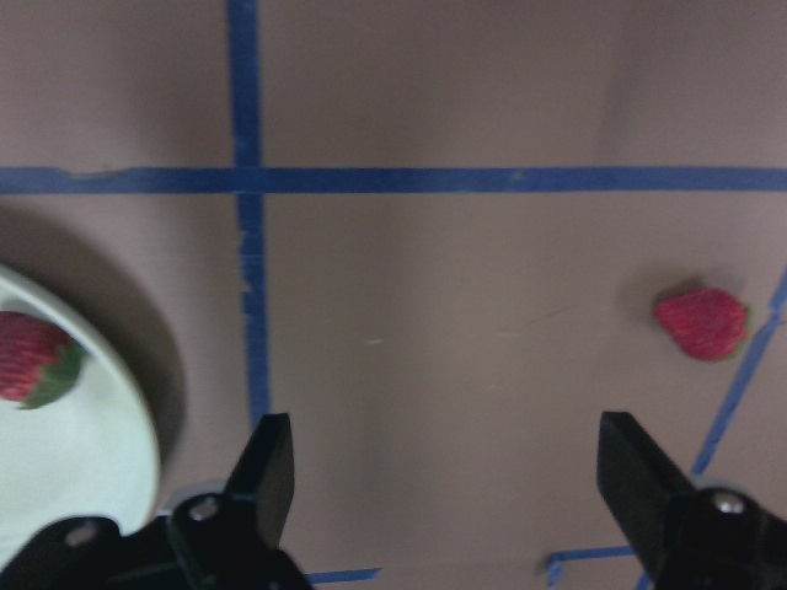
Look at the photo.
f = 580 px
The gap between the jaw tips and the strawberry @ (x=39, y=355) is about 14.6 cm.
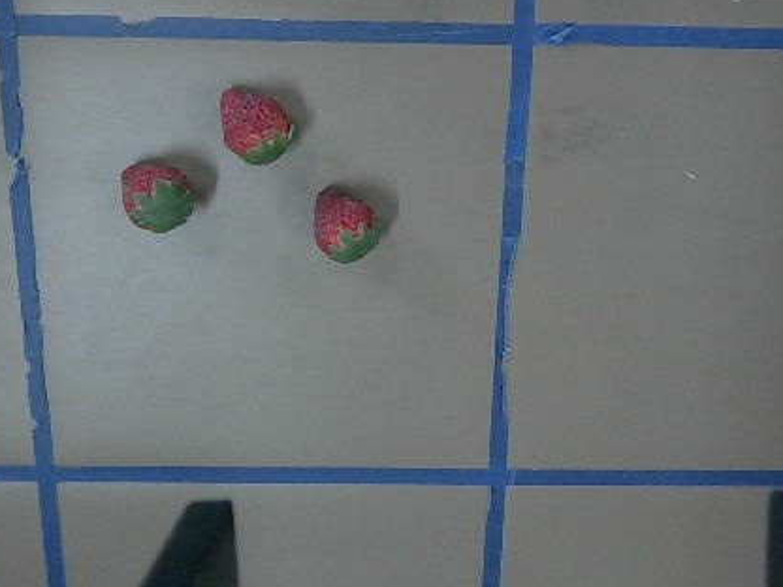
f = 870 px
The gap between the jaw tips and the strawberry @ (x=157, y=190) is about 28.3 cm.
